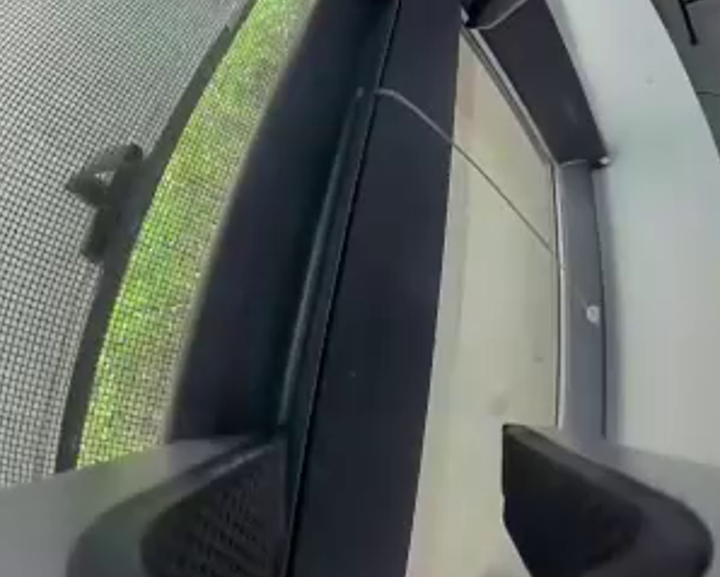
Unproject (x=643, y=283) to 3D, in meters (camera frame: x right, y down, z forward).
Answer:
(0.558, 0.000, 0.599)

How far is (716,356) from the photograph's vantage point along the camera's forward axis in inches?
19.02

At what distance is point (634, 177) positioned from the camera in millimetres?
653

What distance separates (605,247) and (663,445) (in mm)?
408

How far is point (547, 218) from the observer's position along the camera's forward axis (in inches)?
28.41

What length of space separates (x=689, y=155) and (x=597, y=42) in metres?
0.469

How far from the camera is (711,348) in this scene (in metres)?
0.492

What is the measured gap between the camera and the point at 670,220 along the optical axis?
0.587 m

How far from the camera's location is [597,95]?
2.448 feet

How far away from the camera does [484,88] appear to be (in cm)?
61.3

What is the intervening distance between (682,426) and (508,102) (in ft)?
2.272

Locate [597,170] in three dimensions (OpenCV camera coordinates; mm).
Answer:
(548, -269, 710)

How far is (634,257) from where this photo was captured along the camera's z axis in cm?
62.2

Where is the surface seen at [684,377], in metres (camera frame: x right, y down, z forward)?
(0.582, 0.177, 0.511)

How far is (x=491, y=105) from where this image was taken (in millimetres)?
631

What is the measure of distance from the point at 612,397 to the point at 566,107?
566 millimetres

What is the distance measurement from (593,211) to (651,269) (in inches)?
6.99
